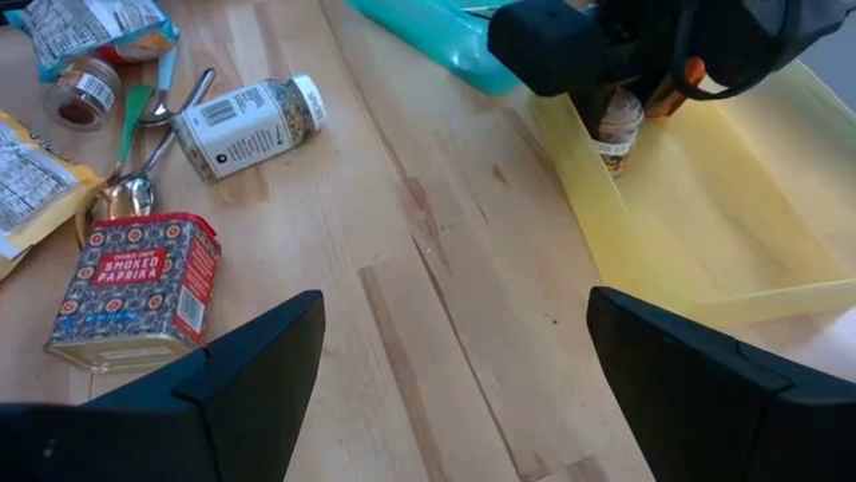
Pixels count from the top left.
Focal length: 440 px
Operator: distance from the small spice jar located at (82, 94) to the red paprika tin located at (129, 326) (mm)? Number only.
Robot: 230
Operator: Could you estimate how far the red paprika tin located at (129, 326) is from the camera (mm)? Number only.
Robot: 223
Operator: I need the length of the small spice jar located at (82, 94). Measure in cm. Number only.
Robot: 6.1
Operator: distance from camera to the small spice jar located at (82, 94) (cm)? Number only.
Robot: 34.0
